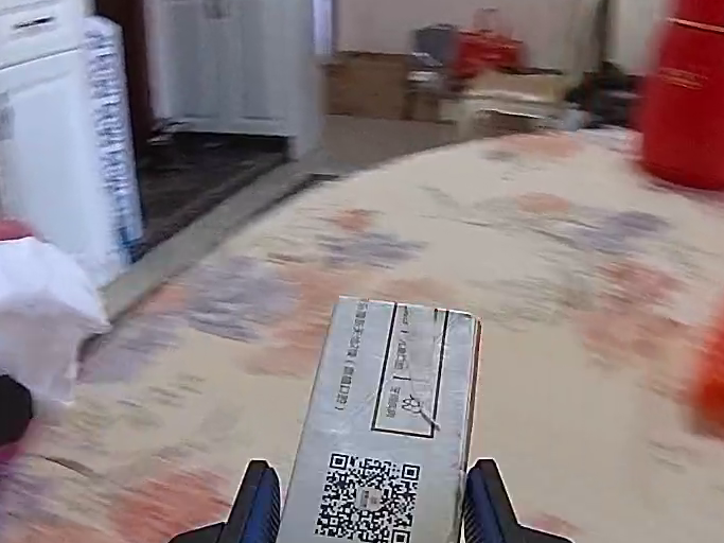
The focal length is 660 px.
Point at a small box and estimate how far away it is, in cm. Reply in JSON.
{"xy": [382, 460], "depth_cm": 11.6}
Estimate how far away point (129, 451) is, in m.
0.279
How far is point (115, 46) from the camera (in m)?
2.021
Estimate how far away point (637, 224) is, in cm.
51.6
